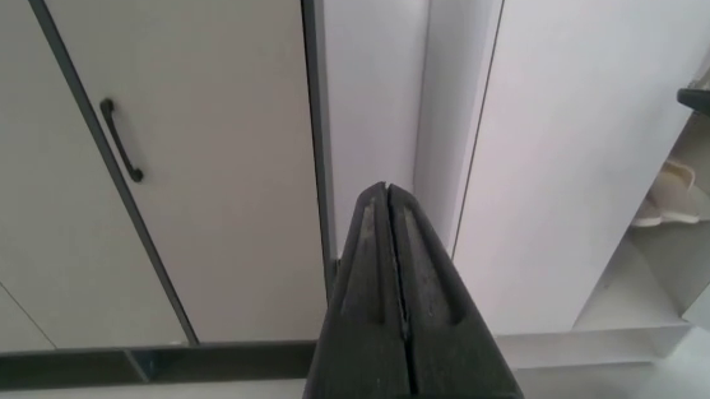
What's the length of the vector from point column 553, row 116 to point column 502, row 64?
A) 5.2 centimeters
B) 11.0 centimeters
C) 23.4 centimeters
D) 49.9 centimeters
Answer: B)
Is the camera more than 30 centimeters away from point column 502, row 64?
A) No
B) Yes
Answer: B)
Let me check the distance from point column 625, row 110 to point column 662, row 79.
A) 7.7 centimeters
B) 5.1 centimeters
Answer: B)
